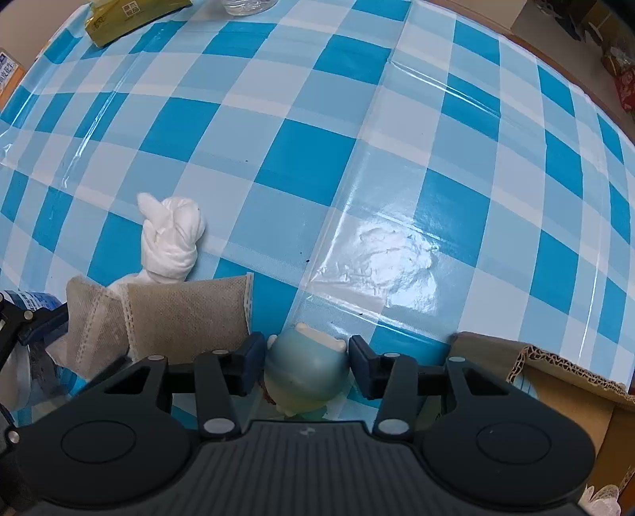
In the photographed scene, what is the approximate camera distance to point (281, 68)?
0.197 m

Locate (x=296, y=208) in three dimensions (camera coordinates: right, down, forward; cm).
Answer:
(-0.8, -4.1, 18.5)

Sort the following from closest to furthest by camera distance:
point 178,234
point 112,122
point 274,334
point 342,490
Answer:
point 342,490
point 178,234
point 274,334
point 112,122

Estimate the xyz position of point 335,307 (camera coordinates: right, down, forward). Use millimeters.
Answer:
(16, 21, 178)

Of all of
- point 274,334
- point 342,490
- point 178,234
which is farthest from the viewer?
point 274,334

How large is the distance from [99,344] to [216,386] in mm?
135

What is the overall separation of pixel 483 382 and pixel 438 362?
3.96 inches

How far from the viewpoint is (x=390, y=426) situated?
0.061 metres

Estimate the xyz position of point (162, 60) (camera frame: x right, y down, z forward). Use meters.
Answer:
(-0.142, -0.205, 0.204)

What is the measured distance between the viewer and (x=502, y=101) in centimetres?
18.9

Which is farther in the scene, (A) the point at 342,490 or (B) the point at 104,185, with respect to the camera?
(B) the point at 104,185

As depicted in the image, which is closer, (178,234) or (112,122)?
(178,234)

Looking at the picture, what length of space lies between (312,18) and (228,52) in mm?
88

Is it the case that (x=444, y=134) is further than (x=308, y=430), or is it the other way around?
(x=444, y=134)

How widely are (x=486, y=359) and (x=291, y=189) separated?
0.152m

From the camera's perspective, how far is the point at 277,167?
0.617 ft

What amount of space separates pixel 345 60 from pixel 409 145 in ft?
0.309

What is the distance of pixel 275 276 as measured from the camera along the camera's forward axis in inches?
7.13

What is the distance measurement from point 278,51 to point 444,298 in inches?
9.24

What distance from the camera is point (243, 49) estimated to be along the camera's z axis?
0.201 m

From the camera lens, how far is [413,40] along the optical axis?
0.646ft

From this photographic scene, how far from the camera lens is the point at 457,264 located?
0.584 feet

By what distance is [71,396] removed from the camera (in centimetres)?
17.8
